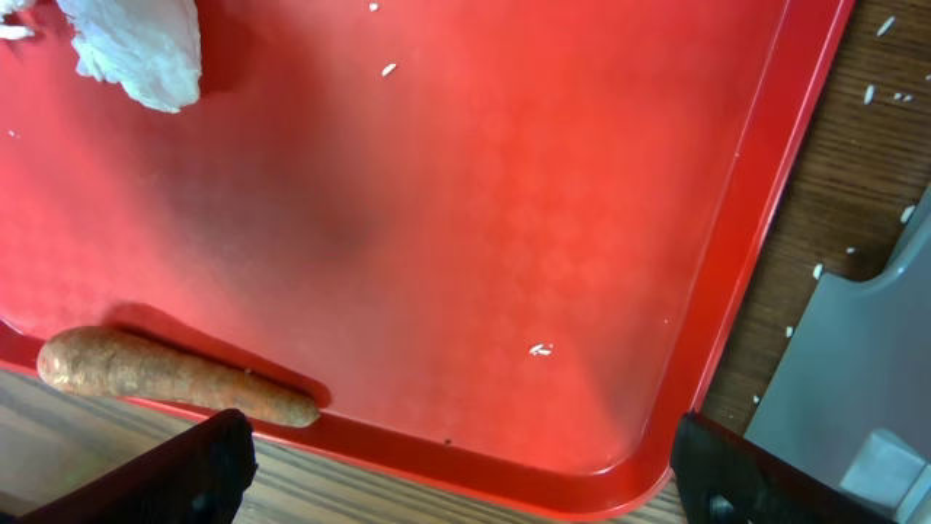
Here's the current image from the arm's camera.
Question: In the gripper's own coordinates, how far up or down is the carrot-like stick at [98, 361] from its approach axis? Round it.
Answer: Move the gripper 7 centimetres down.

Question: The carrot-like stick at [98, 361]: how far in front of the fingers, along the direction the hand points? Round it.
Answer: Estimated 12 centimetres.

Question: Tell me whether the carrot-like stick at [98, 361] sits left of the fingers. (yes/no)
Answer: yes

